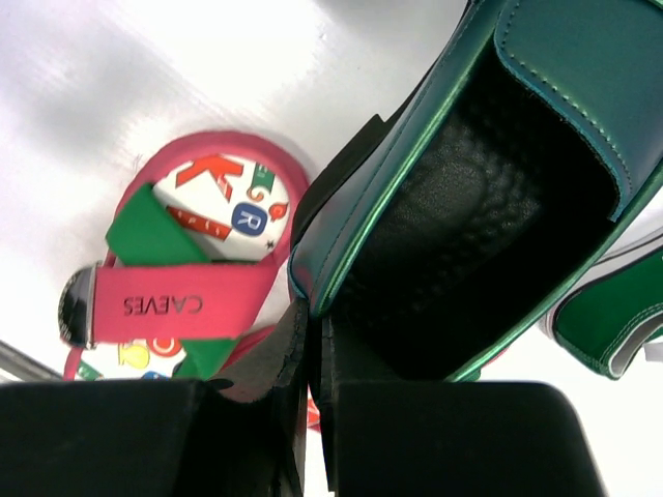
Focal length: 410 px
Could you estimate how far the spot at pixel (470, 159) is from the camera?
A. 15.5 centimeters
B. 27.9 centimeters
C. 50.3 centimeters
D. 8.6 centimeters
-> A. 15.5 centimeters
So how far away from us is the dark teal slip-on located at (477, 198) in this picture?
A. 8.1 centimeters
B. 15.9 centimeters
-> B. 15.9 centimeters
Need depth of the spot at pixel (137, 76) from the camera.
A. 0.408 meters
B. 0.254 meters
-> B. 0.254 meters
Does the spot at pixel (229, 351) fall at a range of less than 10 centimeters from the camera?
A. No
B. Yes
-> A. No
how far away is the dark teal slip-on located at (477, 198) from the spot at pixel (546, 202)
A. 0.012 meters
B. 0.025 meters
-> B. 0.025 meters
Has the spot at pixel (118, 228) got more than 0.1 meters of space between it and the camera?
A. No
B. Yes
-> B. Yes
